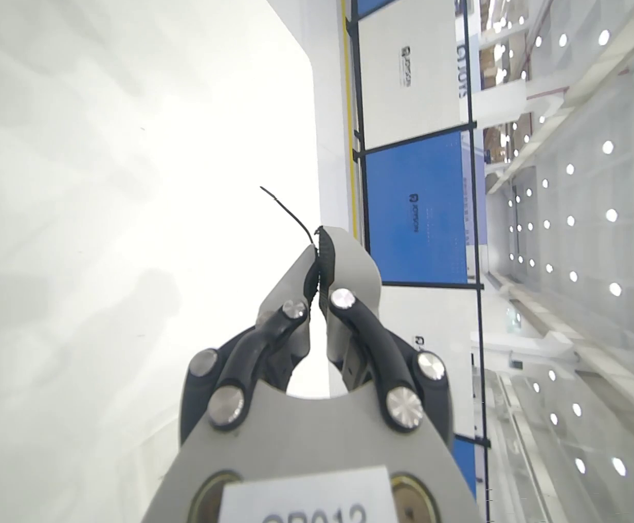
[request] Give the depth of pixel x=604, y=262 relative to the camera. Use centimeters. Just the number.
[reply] 308.7
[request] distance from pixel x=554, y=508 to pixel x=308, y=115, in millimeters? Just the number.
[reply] 5163
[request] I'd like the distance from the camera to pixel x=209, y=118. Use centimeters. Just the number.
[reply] 30.3
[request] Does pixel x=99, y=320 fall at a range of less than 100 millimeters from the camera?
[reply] No.
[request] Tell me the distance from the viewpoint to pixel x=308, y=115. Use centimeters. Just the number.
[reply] 46.4
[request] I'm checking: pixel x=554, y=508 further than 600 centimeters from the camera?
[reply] No.
